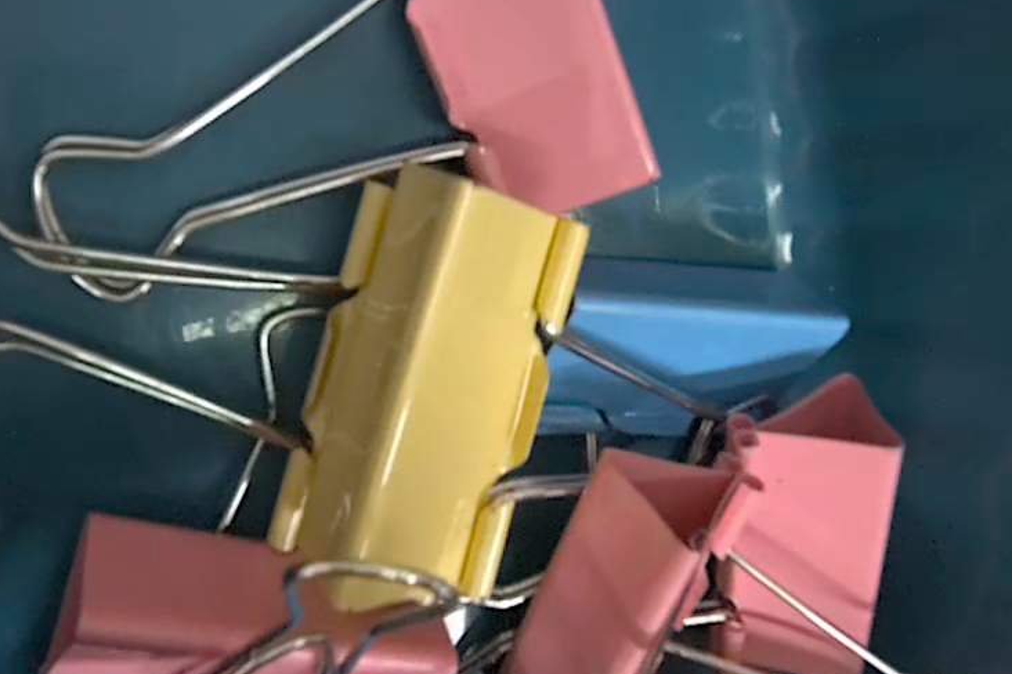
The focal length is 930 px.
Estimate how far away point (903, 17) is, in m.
0.133
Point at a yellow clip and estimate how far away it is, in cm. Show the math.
Position in the image: (463, 270)
Edge pixels: (380, 562), (483, 188)
Size in the image = √((483 - 380)² + (562 - 188)²) = 388 px
Real size ≈ 4.3 cm
Distance = focal length · real size / size in the image = 930 · 4.3 / 388 = 10.3 cm
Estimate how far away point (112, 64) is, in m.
0.114
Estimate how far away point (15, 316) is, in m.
0.115
